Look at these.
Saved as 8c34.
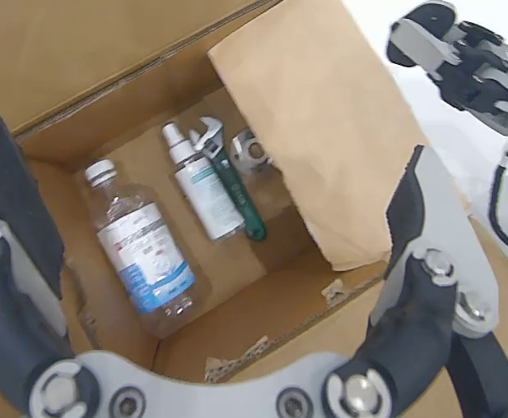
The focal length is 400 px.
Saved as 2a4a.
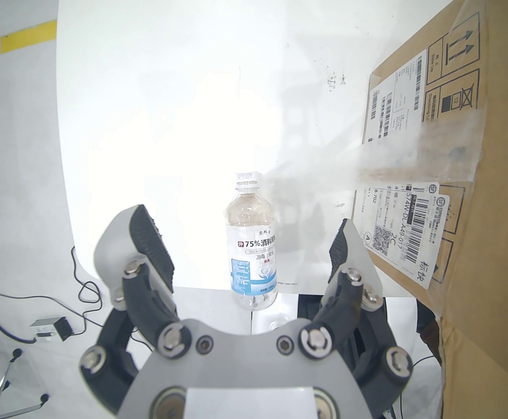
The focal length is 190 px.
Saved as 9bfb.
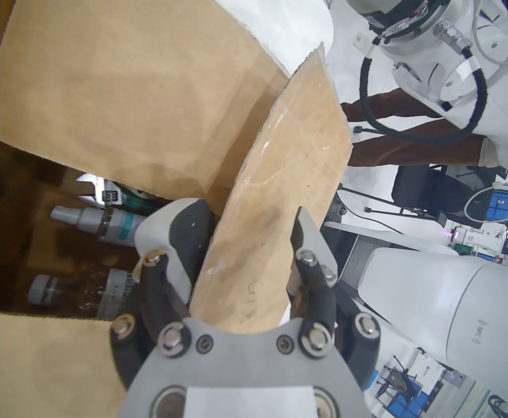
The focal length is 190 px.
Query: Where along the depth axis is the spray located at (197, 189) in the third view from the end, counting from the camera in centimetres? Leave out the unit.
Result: 42.1
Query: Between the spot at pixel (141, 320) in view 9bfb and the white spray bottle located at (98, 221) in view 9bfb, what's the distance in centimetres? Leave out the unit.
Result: 18.2
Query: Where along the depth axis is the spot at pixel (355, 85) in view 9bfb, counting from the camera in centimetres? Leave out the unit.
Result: 127.8
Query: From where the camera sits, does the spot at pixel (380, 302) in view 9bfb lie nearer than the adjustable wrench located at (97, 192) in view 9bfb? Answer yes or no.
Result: No.
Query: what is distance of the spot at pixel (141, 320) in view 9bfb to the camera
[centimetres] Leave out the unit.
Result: 6.7
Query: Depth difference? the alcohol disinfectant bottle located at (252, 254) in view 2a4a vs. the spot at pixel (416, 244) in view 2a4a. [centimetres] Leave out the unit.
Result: 5.7
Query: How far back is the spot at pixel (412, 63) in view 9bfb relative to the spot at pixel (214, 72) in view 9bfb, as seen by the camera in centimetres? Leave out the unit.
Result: 7.3
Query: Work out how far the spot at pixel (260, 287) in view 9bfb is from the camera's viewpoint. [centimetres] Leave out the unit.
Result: 15.5
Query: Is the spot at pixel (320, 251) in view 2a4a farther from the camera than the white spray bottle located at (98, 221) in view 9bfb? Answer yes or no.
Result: Yes.
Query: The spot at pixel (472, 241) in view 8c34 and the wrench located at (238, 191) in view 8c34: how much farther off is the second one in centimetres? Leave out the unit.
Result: 33.9
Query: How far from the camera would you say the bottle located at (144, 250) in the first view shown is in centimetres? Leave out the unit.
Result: 38.3
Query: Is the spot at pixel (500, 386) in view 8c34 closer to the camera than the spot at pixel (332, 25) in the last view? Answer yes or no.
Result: Yes.
